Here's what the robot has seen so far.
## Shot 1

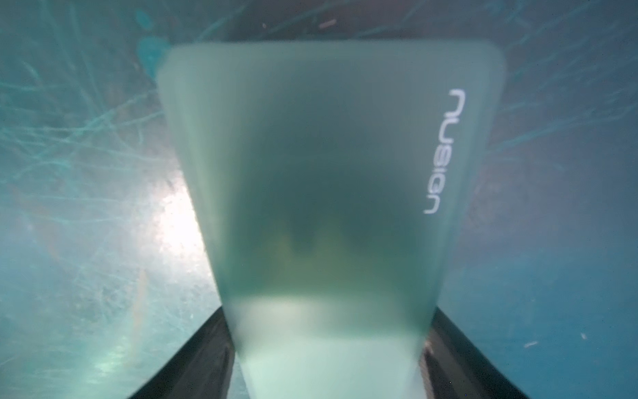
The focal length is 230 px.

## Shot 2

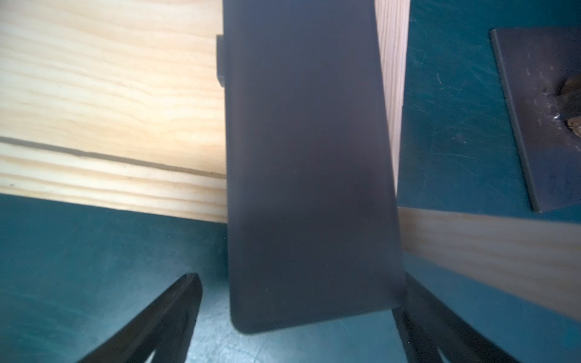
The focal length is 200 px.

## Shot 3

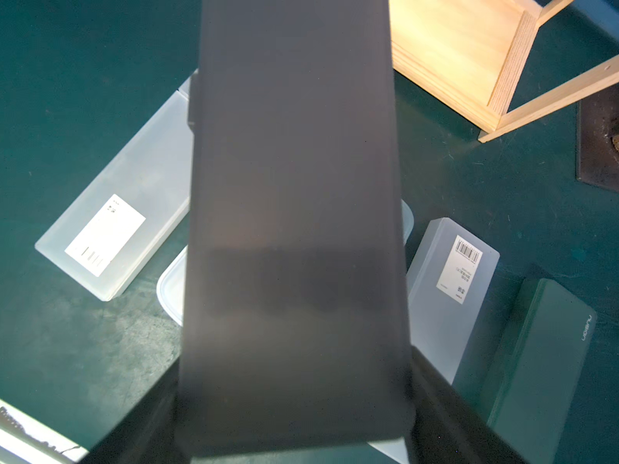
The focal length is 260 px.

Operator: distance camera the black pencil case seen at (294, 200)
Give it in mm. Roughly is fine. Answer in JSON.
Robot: {"result_mm": 86}
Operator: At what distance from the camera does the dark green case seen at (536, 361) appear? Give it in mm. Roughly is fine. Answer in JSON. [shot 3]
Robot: {"result_mm": 300}
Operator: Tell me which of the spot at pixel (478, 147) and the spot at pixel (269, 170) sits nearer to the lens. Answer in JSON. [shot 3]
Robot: {"result": "spot at pixel (269, 170)"}
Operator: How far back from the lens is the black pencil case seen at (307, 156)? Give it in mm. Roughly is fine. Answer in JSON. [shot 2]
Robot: {"result_mm": 90}
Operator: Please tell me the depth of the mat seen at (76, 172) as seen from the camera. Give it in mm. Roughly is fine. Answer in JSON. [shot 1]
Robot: {"result_mm": 77}
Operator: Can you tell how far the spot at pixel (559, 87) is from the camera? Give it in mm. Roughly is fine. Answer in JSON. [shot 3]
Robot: {"result_mm": 256}
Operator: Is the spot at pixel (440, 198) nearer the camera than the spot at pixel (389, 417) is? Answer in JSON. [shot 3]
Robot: {"result": false}
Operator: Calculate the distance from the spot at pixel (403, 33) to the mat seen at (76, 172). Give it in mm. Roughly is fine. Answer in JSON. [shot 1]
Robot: {"result_mm": 111}
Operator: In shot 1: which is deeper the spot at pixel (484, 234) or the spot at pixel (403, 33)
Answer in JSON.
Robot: {"result": "spot at pixel (484, 234)"}
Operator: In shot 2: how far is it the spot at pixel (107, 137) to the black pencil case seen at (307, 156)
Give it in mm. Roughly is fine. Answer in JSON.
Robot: {"result_mm": 99}
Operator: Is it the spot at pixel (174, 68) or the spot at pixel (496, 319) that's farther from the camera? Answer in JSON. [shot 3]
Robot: {"result": "spot at pixel (496, 319)"}
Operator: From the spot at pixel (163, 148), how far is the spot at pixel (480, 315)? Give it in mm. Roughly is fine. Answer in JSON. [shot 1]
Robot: {"result_mm": 157}
